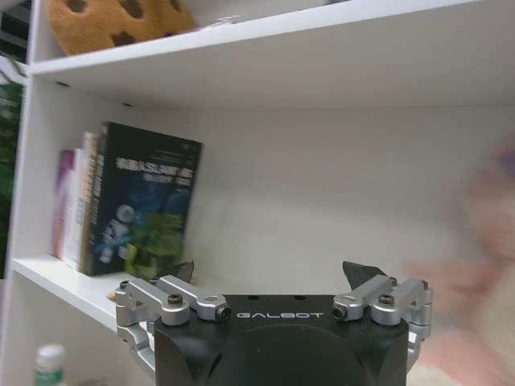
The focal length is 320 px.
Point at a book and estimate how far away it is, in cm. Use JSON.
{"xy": [146, 174], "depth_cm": 57.1}
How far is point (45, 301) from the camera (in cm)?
61.8
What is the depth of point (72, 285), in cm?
47.6
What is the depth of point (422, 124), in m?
0.43
